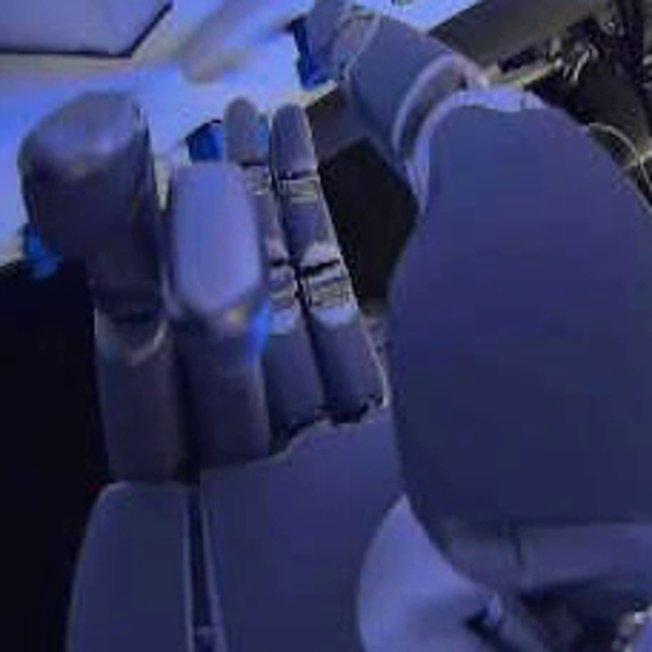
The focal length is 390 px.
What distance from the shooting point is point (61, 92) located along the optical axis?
9.7 cm

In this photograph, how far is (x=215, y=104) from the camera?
0.17 m

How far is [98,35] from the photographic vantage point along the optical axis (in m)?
0.06

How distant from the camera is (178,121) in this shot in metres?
0.16

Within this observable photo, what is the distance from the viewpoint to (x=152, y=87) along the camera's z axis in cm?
12.5

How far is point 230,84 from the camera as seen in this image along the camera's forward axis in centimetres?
15.1

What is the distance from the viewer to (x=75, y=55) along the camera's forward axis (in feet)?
0.20

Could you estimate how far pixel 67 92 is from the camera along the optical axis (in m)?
0.10

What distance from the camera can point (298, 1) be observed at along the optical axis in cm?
10.7
